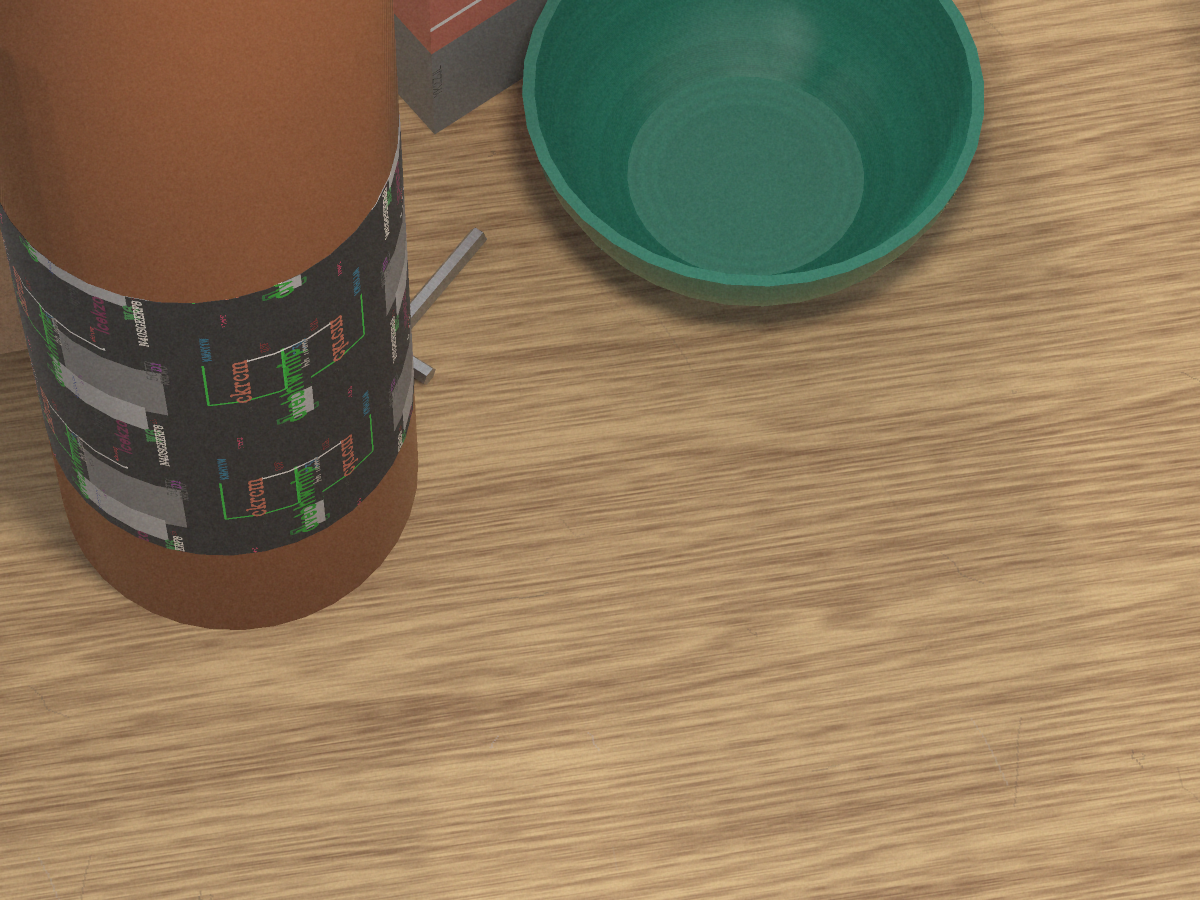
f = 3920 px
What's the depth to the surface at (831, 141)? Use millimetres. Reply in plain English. Looks like 1011mm.
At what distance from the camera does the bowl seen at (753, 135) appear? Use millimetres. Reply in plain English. Around 1012mm.
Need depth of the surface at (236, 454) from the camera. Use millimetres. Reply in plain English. Depth: 869mm.
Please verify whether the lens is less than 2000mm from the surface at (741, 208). yes
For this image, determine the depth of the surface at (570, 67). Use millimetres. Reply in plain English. 994mm from the camera.
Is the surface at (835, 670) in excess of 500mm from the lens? yes
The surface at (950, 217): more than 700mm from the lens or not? yes
